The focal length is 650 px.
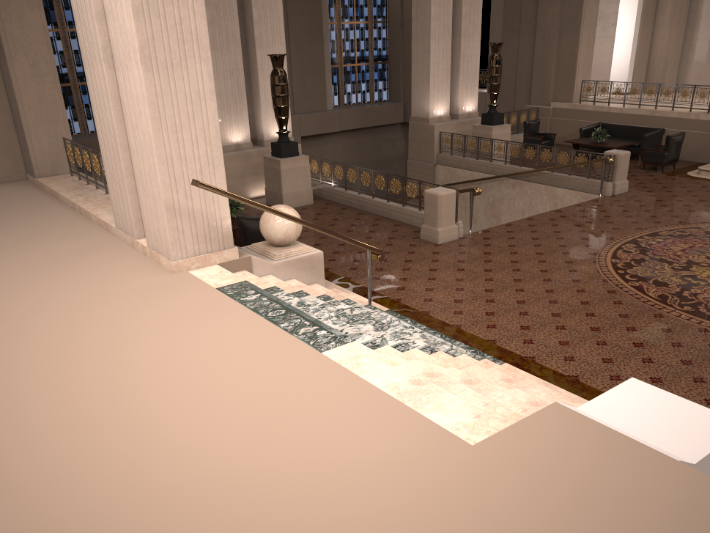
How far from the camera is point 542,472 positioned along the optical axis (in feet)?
11.1

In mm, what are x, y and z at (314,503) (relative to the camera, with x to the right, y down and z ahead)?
(-208, 1214, 3210)

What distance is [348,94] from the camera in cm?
2404

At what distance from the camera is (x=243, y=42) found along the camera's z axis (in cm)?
1394

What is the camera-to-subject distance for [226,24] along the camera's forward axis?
13.1m

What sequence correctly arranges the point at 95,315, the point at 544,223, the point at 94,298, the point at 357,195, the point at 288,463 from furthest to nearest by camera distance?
1. the point at 357,195
2. the point at 544,223
3. the point at 94,298
4. the point at 95,315
5. the point at 288,463

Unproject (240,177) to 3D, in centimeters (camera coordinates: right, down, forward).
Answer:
(-237, -182, 1373)

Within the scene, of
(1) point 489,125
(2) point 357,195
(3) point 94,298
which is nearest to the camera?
(3) point 94,298

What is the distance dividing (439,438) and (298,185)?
9.82 metres

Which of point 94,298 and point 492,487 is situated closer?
point 492,487

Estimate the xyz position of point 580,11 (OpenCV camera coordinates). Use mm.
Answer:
(6101, -6833, 18305)

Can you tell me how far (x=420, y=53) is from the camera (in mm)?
16628

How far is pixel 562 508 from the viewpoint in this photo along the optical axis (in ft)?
10.2

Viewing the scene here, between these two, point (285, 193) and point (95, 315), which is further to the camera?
point (285, 193)

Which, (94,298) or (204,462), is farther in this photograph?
(94,298)

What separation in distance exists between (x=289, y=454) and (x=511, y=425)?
135 centimetres

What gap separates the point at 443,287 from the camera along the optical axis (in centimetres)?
869

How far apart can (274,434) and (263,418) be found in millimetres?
205

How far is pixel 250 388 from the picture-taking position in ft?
14.3

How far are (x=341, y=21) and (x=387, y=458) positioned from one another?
2176 cm

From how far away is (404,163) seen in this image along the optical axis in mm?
25978

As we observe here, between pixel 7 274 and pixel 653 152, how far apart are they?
536 inches

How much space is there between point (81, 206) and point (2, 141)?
11.0 feet
